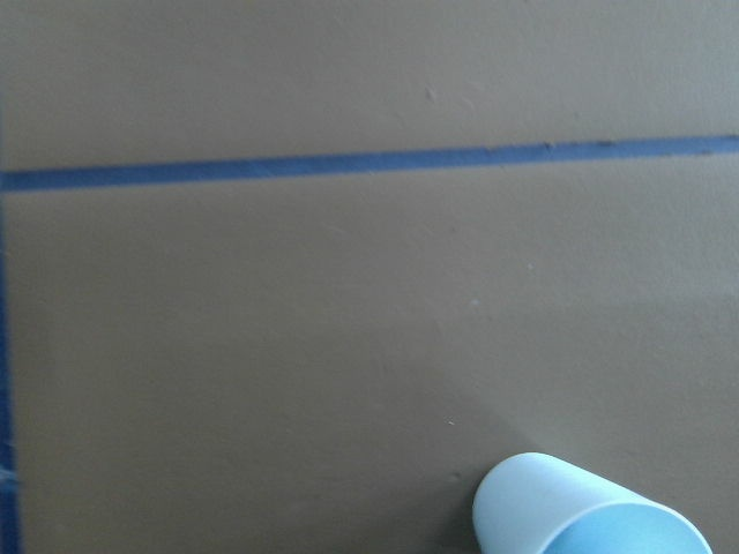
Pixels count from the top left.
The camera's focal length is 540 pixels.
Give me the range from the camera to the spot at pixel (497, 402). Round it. approximately 26 cm
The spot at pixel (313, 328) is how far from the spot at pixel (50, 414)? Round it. approximately 12 cm
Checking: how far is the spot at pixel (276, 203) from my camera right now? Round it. approximately 25 cm
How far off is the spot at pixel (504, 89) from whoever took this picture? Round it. approximately 27 cm
